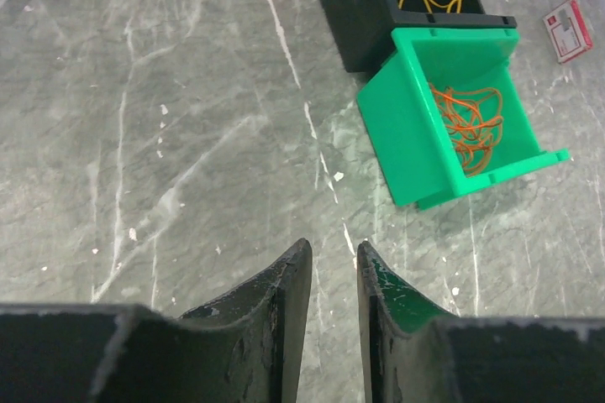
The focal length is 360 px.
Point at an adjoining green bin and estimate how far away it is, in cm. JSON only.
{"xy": [444, 56], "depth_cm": 28.7}
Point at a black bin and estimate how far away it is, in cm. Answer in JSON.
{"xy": [363, 20], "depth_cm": 26.9}
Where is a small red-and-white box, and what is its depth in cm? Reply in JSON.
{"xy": [565, 25], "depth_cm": 47.6}
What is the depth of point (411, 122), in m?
0.26
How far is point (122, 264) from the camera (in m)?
0.20
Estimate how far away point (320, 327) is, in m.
0.25
